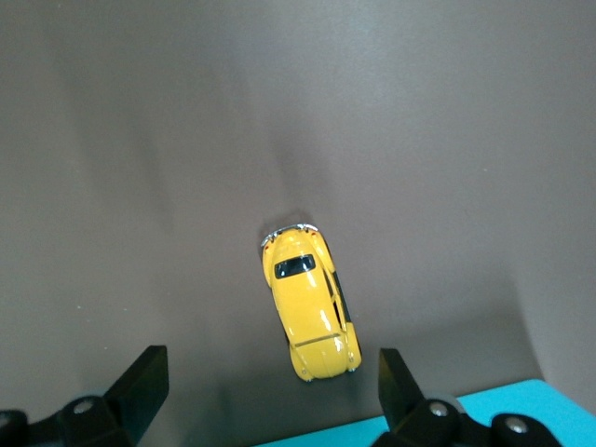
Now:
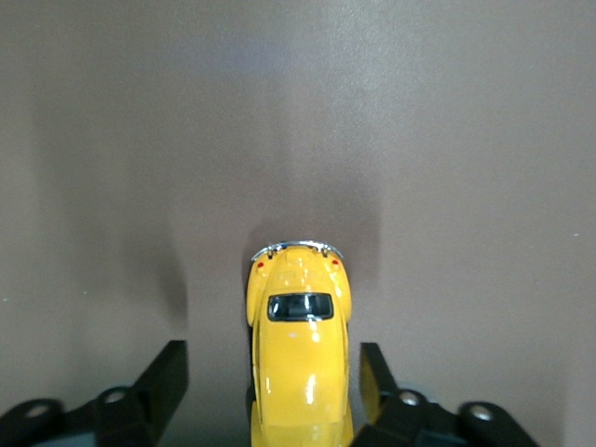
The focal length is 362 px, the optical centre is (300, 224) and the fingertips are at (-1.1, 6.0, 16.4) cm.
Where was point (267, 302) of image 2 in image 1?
[274, 269]
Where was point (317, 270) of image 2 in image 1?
[302, 241]
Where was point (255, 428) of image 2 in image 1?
[291, 351]
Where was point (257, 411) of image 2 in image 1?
[289, 340]
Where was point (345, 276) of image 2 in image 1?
[322, 240]
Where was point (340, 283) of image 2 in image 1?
[319, 246]
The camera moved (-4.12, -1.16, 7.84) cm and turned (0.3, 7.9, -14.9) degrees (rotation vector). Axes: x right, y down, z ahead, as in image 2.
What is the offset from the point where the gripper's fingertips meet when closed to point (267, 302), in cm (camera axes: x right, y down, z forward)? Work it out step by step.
In image 1: (274, 269)
Lens distortion: small
Corrected for the turn = (274, 269) rotated by (-0.3, -7.9, 14.9) degrees = (212, 257)
Parallax in x = 212 - 267 = -55 px
Pixels from centre = 212 - 300 = -88 px
Depth = (focal length · move right - pixels from centre · move ahead) / parallax = (362 · (-4.12) - (-88) · 7.84) / (-55) = (-1491.44 - (-689.92)) / (-55) = -801.52 / (-55) = 14.6 cm
Right of the camera = (x - centre x) · depth / focal length = (267 - 300) · 14.6 / 362 = -1.3 cm
Down from the camera = (y - centre y) · depth / focal length = (302 - 224) · 14.6 / 362 = 3.1 cm
From the fingertips = (right, down, depth) - fingertips = (-1.3, 3.1, 14.6) - (-1.1, 6.0, 16.4) = (-0.2, -2.9, -1.8) cm
Would the fingertips close on that exact spot? no
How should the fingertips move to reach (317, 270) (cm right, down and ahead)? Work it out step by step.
In image 1: (302, 241)
Lens distortion: small
Corrected for the turn = (302, 241) rotated by (-0.3, -7.9, 14.9) degrees = (248, 236)
Parallax in x = 248 - 317 = -69 px
Pixels from centre = 248 - 300 = -52 px
Depth = (focal length · move right - pixels from centre · move ahead) / parallax = (362 · (-4.12) - (-52) · 7.84) / (-69) = (-1491.44 - (-407.68)) / (-69) = -1083.76 / (-69) = 15.7 cm
Right of the camera = (x - centre x) · depth / focal length = (317 - 300) · 15.7 / 362 = 0.7 cm
Down from the camera = (y - centre y) · depth / focal length = (270 - 224) · 15.7 / 362 = 2.0 cm
From the fingertips = (right, down, depth) - fingertips = (0.7, 2.0, 15.7) - (-1.1, 6.0, 16.4) = (1.8, -4.0, -0.7) cm
Would the fingertips close on that exact spot? no
